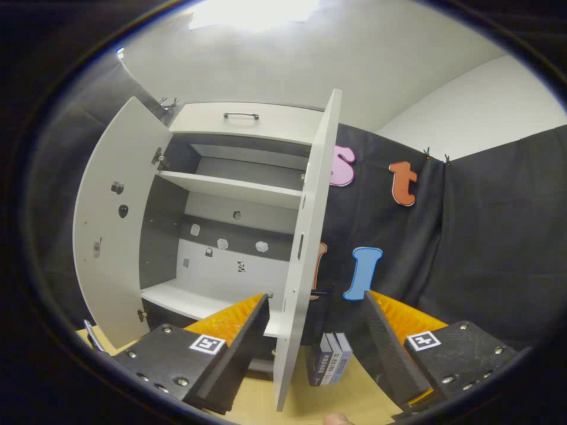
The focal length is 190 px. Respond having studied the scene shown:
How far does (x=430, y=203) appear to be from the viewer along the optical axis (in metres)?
0.770

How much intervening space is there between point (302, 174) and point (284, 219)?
22.1cm

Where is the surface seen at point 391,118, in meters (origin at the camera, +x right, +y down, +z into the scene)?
(1.103, -1.168, 1.539)

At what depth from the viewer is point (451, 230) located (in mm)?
665

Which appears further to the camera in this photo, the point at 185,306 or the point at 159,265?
the point at 159,265

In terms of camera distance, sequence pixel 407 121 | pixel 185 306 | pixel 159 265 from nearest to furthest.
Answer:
pixel 185 306 < pixel 159 265 < pixel 407 121

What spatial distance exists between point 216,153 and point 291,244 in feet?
1.693

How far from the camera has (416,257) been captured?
0.728 metres

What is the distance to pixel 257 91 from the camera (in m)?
1.541

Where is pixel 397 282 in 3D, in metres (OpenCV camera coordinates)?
(0.545, 0.392, 0.738)

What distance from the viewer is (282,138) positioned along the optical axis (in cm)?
49.6

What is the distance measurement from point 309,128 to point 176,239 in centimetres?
69.5

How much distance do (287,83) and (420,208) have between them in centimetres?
164.1

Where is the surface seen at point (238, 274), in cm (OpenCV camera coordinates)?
(-18.8, 28.3, 71.8)

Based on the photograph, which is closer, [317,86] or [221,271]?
[221,271]

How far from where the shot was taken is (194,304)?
1.753 feet

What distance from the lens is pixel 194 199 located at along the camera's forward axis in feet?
2.463

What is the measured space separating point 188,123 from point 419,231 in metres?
1.113

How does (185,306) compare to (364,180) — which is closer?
(185,306)

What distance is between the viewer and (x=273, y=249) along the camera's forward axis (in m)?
0.735

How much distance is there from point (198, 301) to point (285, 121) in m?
0.743

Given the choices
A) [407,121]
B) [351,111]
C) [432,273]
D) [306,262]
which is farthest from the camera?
[351,111]

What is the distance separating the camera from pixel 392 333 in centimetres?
6.9
